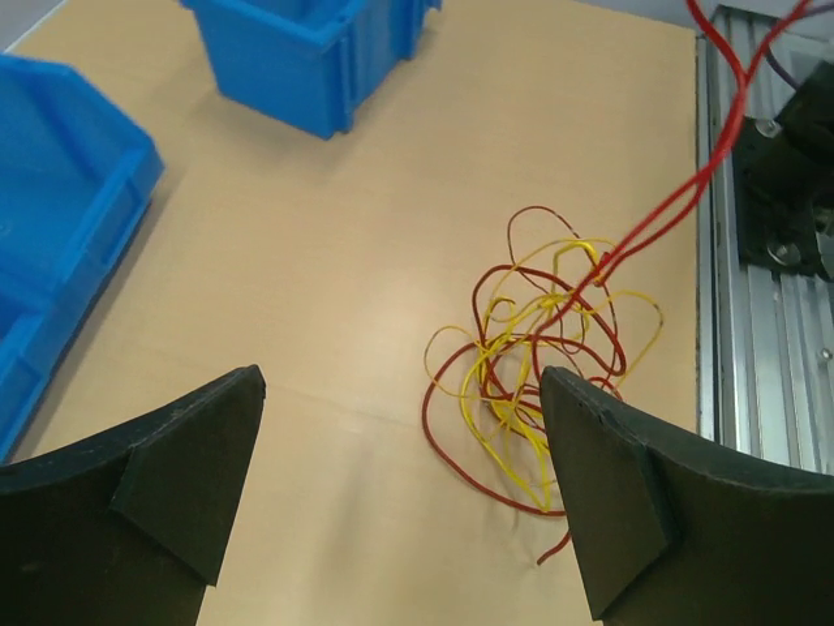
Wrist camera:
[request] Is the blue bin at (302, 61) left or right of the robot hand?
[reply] left
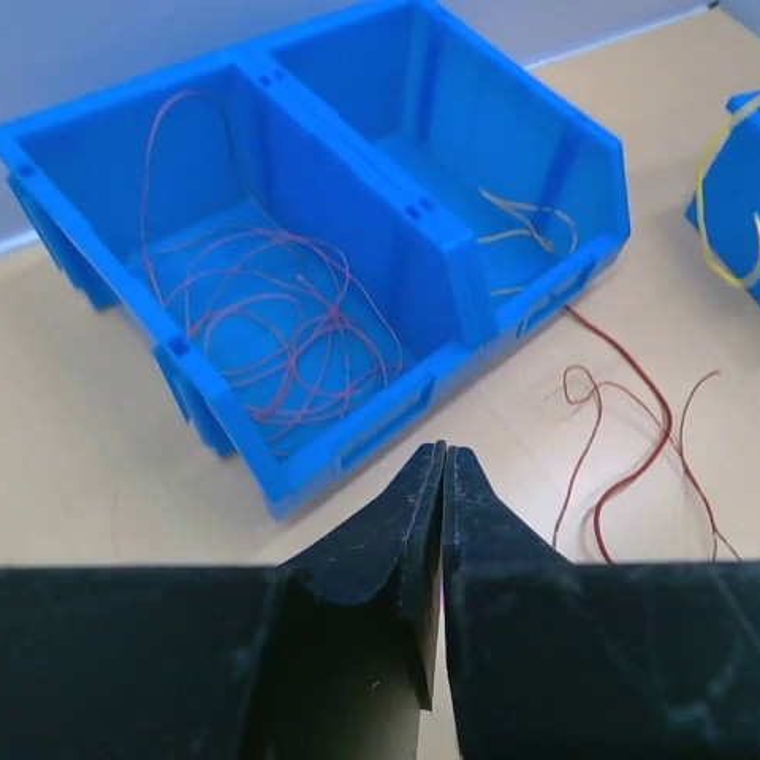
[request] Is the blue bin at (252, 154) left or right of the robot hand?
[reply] left
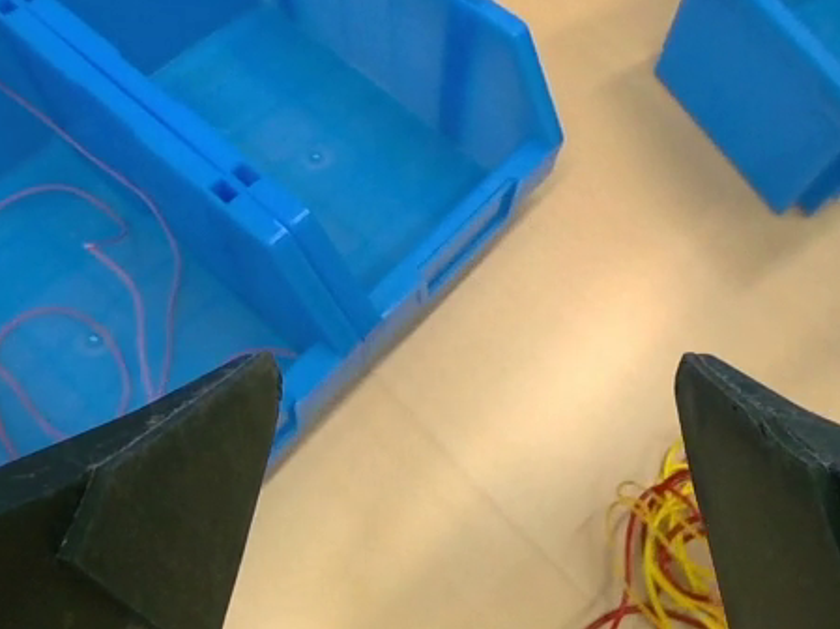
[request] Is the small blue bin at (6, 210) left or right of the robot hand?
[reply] left
